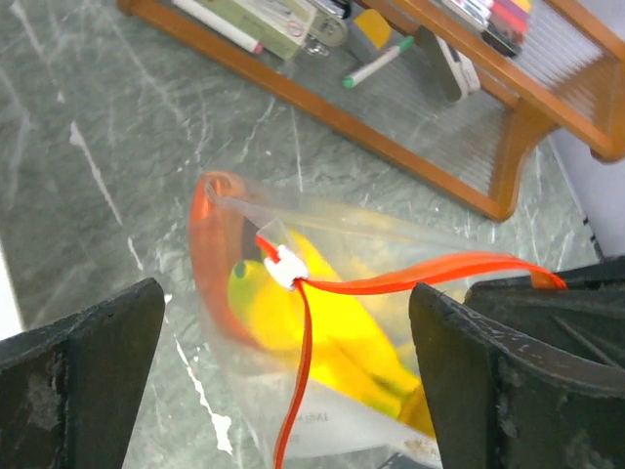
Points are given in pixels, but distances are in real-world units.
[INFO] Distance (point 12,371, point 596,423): 0.09 m
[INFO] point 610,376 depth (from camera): 0.07 m
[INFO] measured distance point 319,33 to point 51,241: 0.34 m
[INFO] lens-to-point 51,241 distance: 0.34 m
